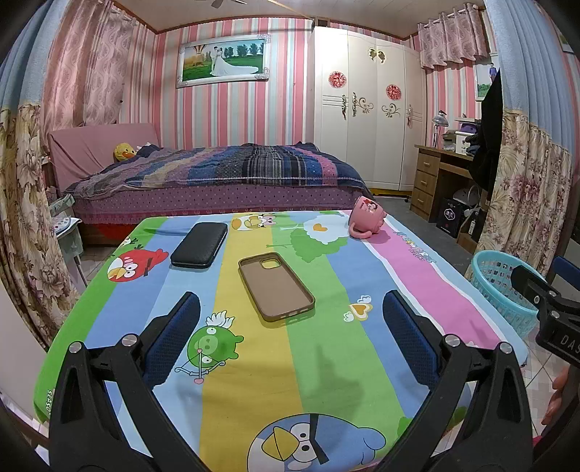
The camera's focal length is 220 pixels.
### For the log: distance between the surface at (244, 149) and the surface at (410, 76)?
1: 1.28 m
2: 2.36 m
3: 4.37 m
2

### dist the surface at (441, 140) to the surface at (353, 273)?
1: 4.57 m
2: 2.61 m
2

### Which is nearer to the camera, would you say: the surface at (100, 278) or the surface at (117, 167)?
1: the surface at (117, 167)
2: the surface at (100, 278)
2

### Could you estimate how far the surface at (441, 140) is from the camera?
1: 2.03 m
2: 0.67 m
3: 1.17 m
1

